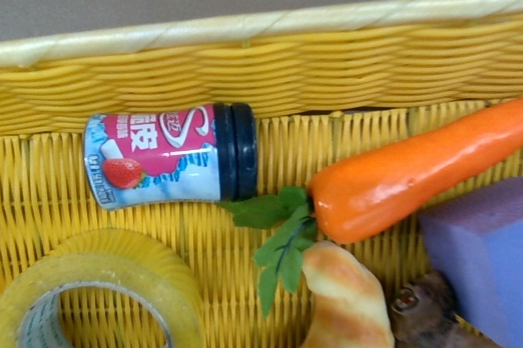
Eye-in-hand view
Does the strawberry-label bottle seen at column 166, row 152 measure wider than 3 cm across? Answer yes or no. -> yes
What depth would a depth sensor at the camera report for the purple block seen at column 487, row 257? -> 17.4 cm
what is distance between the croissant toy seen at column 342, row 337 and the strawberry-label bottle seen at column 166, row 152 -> 14.0 cm
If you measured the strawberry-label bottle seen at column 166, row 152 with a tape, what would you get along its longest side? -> 7.8 cm
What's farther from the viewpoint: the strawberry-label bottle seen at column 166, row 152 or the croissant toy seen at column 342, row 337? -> the croissant toy
